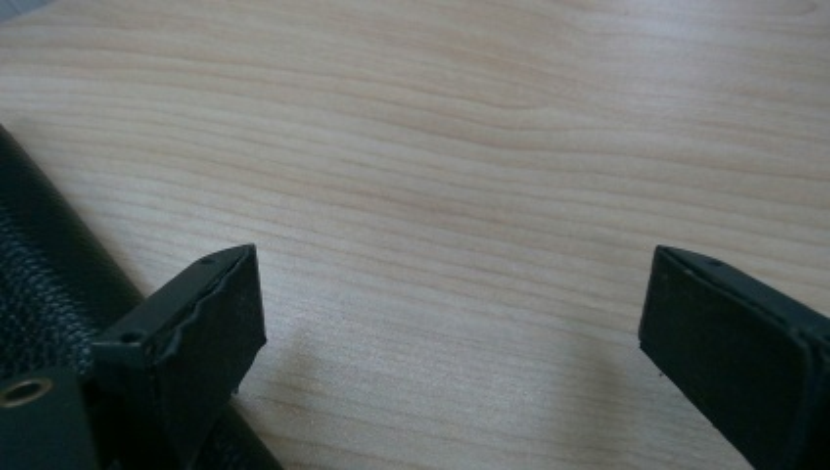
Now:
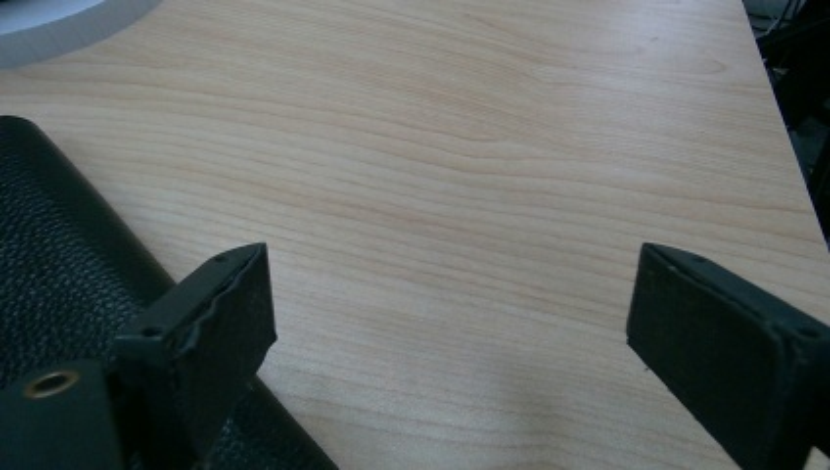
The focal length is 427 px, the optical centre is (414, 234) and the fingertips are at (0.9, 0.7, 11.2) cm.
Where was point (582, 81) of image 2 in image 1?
[637, 30]
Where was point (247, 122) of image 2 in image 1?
[234, 92]
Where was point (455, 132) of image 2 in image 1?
[483, 98]
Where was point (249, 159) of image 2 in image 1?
[236, 138]
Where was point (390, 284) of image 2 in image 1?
[408, 292]
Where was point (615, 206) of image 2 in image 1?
[685, 187]
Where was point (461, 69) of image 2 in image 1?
[488, 20]
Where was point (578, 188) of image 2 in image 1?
[637, 166]
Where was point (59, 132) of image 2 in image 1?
[13, 110]
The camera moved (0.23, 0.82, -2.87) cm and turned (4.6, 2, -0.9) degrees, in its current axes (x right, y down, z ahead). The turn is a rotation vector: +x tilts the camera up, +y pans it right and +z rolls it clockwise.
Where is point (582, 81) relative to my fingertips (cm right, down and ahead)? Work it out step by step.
Match in image 1: (637, 30)
Lens distortion: small
Without the rotation = (637, 30) rotated by (-4.6, -2, 0.9) degrees = (614, 77)
Parallax in x = 614 - 582 = 32 px
Pixels from centre = 614 - 414 = 200 px
Depth = (focal length × move right - pixels from centre × move ahead) / parallax = (427 × 0.23 - 200 × (-2.87)) / 32 = (98.21 - (-574)) / 32 = 672.21 / 32 = 21.0 cm
Right of the camera = (x - centre x) × depth / focal length = (582 - 414) × 21.0 / 427 = 8.3 cm
Down from the camera = (y - centre y) × depth / focal length = (81 - 234) × 21.0 / 427 = -7.5 cm
Offset = (right, down, depth) - fingertips = (8.3, -7.5, 21.0) - (0.9, 0.7, 11.2) = (7.4, -8.2, 9.8) cm
Would the fingertips close on that exact spot? no
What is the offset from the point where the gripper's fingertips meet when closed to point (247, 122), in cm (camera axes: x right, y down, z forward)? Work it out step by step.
Match in image 1: (234, 92)
Lens distortion: small
Without the rotation = (234, 92) rotated by (-4.6, -2, 0.9) degrees = (223, 124)
Parallax in x = 223 - 247 = -24 px
Pixels from centre = 223 - 414 = -191 px
Depth = (focal length × move right - pixels from centre × move ahead) / parallax = (427 × 0.23 - (-191) × (-2.87)) / (-24) = (98.21 - 548.17) / (-24) = -449.96 / (-24) = 18.7 cm
Right of the camera = (x - centre x) × depth / focal length = (247 - 414) × 18.7 / 427 = -7.3 cm
Down from the camera = (y - centre y) × depth / focal length = (122 - 234) × 18.7 / 427 = -4.9 cm
Offset = (right, down, depth) - fingertips = (-7.3, -4.9, 18.7) - (0.9, 0.7, 11.2) = (-8.2, -5.6, 7.5) cm
Would the fingertips close on that exact spot? no
